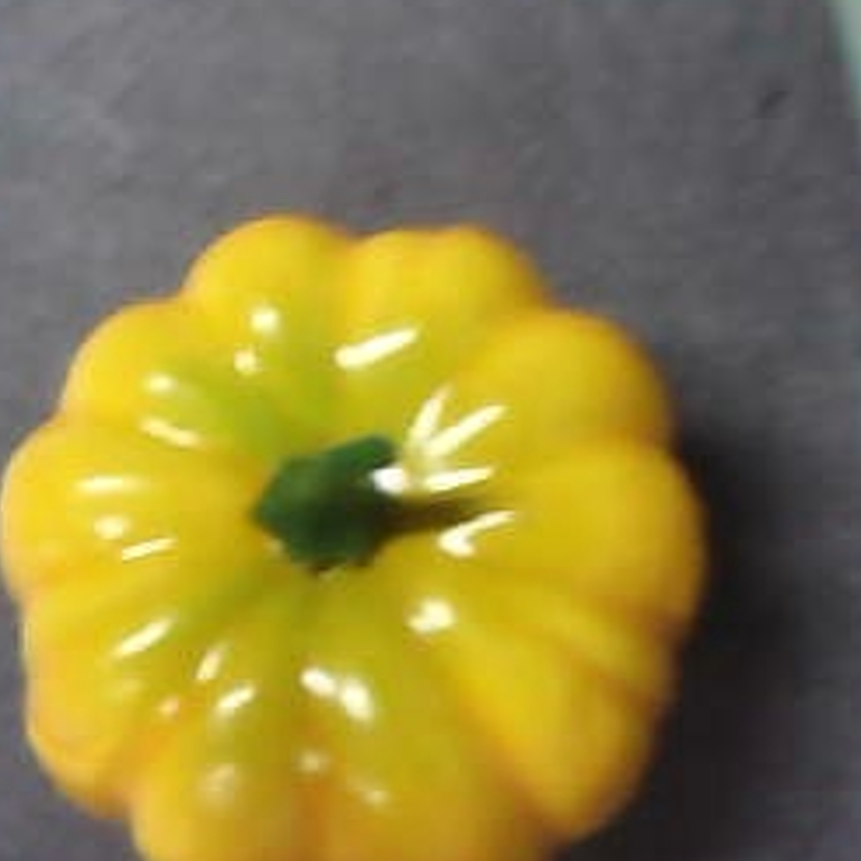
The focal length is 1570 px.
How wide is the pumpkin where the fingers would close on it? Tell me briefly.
Around 76 millimetres across.
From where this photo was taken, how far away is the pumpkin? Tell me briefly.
The camera is 163 millimetres from the pumpkin.
